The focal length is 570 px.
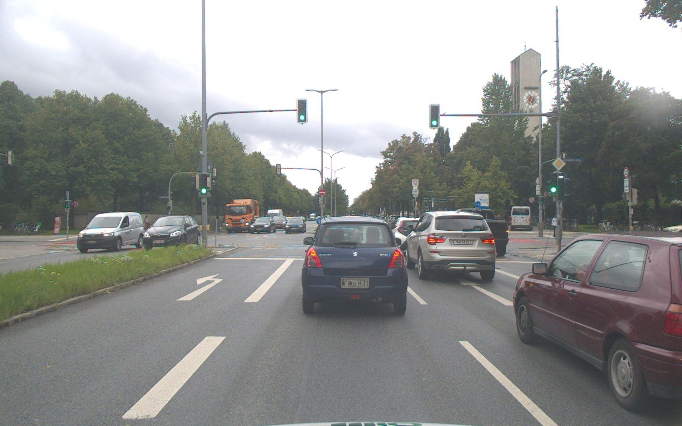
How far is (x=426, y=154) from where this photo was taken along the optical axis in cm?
6674

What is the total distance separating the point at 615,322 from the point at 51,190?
6165 cm

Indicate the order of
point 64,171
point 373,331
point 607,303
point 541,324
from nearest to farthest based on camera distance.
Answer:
point 607,303
point 541,324
point 373,331
point 64,171

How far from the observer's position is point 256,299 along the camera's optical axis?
1059cm

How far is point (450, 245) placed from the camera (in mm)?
13416

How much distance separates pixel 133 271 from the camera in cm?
1292

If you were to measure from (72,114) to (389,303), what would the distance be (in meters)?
59.7

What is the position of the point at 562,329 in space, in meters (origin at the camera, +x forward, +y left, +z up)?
(6.08, -2.29, -1.22)

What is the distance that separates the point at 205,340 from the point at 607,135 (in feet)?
183

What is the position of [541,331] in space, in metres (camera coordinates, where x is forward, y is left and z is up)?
(6.76, -2.30, -1.37)

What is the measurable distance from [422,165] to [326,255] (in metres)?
62.2

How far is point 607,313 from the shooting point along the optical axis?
5032mm

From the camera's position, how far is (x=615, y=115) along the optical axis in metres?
57.8

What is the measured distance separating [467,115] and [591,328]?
65.7ft

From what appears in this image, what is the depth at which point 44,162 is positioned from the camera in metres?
57.1

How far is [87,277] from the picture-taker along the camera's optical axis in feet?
34.5

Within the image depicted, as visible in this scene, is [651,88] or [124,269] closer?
[124,269]

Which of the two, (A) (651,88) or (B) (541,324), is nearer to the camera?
(B) (541,324)

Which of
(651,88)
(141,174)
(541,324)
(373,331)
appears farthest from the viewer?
(651,88)

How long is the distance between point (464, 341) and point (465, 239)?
664 centimetres

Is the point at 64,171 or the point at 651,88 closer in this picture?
the point at 64,171

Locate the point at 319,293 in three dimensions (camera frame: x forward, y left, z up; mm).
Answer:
(8458, 399, -1179)

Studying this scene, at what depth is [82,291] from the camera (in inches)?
403
